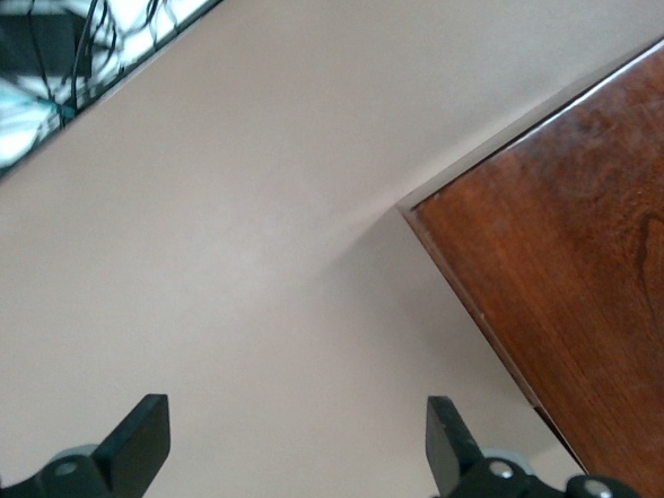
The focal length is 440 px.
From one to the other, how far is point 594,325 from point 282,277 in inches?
15.05

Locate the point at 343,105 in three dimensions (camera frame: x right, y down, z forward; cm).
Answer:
(1.6, -19.0, 58.2)

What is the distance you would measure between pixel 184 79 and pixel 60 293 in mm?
367

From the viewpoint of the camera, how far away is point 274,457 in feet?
2.14

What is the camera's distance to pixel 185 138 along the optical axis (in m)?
0.60

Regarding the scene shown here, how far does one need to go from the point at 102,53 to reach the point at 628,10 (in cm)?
67.5

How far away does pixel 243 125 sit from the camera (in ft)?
1.95

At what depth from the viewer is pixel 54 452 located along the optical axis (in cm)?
68.3

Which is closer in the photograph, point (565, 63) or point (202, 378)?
point (565, 63)

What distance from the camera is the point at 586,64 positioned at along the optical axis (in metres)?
0.55

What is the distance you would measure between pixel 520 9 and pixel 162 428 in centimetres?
61.7

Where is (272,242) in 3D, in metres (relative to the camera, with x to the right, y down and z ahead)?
(-0.083, -0.009, 0.613)

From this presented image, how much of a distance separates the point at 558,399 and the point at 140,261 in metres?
0.55

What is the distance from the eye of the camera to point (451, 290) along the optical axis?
60.1cm

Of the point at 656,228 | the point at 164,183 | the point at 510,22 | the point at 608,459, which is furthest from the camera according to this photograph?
the point at 164,183

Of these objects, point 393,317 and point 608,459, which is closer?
point 608,459

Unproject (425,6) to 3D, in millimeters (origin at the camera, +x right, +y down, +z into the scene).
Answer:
(119, -309, 559)

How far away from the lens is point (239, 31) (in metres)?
0.58

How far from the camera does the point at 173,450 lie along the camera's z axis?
666 millimetres

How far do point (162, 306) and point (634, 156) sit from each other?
1.944 ft

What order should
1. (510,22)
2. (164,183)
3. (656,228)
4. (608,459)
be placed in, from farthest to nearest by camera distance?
(164,183) > (510,22) > (608,459) > (656,228)

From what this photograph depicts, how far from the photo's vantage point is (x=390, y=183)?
23.22 inches
